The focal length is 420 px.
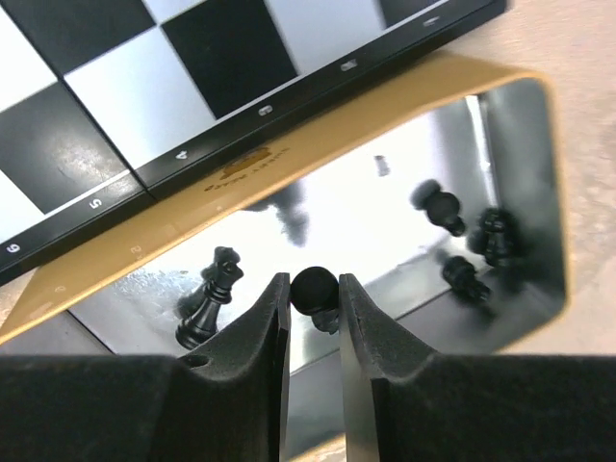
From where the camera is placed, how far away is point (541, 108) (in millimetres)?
130

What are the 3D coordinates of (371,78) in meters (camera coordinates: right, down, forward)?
(0.022, -0.052, 0.143)

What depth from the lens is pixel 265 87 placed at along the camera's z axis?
0.447 feet

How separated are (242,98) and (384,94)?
0.151 ft

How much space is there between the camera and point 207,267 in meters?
0.18

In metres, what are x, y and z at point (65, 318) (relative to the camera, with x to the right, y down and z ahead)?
(-0.098, 0.035, 0.170)

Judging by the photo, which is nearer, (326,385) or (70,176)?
(70,176)

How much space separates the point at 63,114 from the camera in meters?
0.13

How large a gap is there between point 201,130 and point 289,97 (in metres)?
0.03

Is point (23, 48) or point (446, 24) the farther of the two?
point (446, 24)

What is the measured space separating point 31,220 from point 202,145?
0.06 meters

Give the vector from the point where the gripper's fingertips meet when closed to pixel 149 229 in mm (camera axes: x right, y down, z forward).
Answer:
(-52, -18, -17)

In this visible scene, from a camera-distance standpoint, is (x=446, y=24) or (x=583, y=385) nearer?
(x=583, y=385)

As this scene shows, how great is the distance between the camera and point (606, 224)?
8.98 inches

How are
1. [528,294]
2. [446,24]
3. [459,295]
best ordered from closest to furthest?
[446,24], [528,294], [459,295]

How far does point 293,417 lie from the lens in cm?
19.4

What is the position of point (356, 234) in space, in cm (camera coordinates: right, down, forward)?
(2.2, 0.2, 18.8)

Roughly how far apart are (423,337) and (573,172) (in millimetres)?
111

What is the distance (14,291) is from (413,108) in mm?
163

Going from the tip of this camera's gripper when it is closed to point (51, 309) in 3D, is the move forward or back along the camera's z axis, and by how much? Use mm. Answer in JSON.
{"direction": "back", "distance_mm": 30}

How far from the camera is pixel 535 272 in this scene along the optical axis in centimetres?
18.9

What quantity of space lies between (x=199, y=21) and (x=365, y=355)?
0.347 feet

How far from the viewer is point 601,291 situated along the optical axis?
0.25 m

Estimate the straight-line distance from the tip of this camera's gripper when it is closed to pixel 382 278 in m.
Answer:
0.06

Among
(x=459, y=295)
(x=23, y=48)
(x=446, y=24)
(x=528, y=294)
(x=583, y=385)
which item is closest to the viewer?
(x=583, y=385)

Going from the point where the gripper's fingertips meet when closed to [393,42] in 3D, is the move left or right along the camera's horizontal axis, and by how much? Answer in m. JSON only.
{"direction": "right", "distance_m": 0.026}

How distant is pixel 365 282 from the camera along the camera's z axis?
20.2 centimetres
